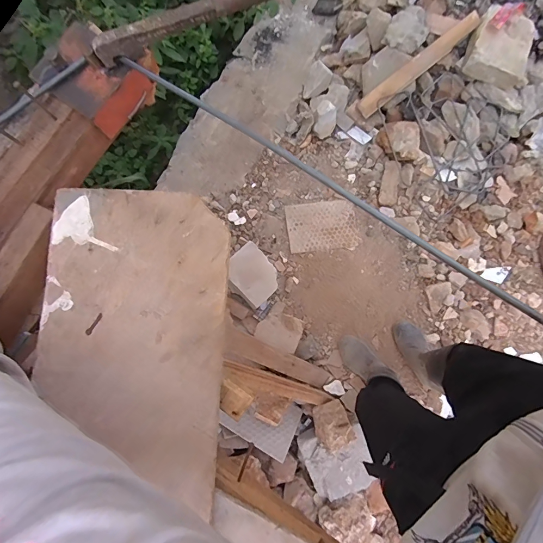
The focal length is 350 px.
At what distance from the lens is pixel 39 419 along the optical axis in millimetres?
276

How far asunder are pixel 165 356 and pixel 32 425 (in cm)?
13.1

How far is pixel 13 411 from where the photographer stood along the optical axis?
26.6 cm

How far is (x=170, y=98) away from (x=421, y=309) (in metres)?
1.53

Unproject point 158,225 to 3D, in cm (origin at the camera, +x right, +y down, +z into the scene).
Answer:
(-12.6, -5.1, 39.3)

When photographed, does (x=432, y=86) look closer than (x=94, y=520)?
No

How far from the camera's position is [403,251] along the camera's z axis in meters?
1.38

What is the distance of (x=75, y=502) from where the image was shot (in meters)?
0.22

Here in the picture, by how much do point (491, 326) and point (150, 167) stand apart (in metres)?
1.67

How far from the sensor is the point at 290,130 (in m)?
1.48

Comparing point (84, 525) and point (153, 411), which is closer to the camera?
point (84, 525)

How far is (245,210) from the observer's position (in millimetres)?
1410

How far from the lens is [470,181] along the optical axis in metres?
1.40

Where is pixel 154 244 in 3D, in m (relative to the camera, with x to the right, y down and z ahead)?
(-0.129, -0.030, 0.390)

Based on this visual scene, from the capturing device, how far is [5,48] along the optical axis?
1269 millimetres

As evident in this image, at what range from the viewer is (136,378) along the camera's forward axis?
0.37m

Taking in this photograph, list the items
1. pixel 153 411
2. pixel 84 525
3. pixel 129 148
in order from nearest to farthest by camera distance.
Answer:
1. pixel 84 525
2. pixel 153 411
3. pixel 129 148

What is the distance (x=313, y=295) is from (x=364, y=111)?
0.75 m

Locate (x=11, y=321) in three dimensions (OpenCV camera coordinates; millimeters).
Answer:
(-308, 60, 418)

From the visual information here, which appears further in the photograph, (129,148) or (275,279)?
(129,148)

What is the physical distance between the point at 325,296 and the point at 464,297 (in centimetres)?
52.2

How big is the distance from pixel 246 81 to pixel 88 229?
133.5cm

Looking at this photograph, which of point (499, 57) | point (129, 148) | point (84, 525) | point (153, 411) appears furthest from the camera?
point (129, 148)
